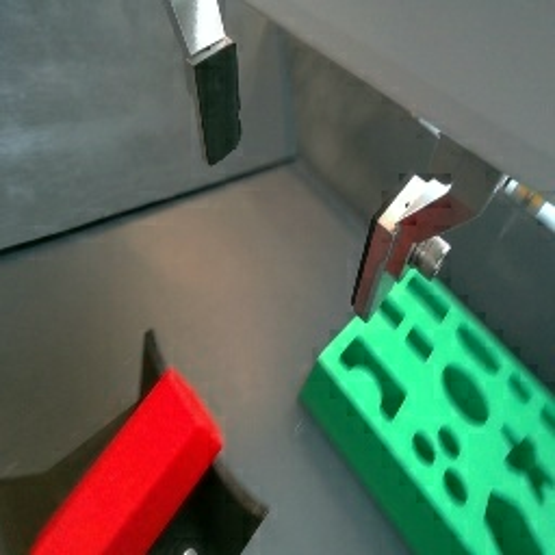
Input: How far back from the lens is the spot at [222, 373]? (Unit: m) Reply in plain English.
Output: The spot at [222, 373] appears at a camera distance of 0.324 meters.
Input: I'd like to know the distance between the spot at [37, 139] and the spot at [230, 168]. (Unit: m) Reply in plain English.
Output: The spot at [37, 139] and the spot at [230, 168] are 0.245 meters apart.
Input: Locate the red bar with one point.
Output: [135, 460]
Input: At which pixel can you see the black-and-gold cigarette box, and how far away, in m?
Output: I'd need a view that shows the black-and-gold cigarette box, and this one doesn't.
